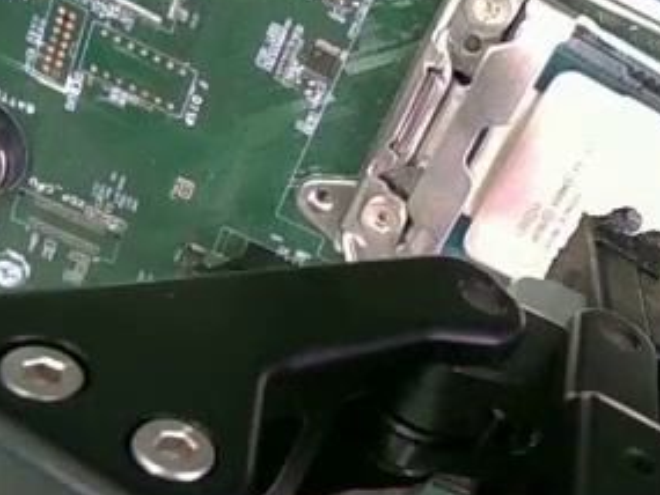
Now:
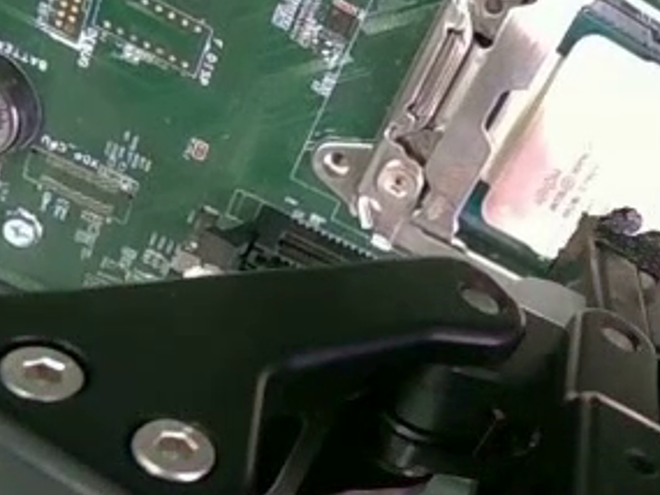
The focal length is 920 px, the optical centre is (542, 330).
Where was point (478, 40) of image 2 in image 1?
[457, 78]
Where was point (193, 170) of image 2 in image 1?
[179, 208]
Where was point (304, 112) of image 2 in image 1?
[288, 150]
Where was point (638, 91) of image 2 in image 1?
[614, 125]
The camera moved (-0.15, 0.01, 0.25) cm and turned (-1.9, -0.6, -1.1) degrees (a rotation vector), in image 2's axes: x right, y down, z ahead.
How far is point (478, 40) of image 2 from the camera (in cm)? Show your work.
Same point in image 1: (457, 78)
Lens distortion: small
Without the rotation = (457, 78) rotated by (1.9, 0.6, 1.1) degrees = (471, 44)
Parallax in x = 471 − 478 = -7 px, too small to triangulate
Estimated depth ≈ 16.4 cm
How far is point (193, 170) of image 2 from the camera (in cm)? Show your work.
Same point in image 1: (179, 208)
Lens distortion: small
Without the rotation = (179, 208) rotated by (1.9, 0.6, 1.1) degrees = (191, 170)
Parallax in x = 191 − 193 = -2 px, too small to triangulate
Estimated depth ≈ 18.4 cm
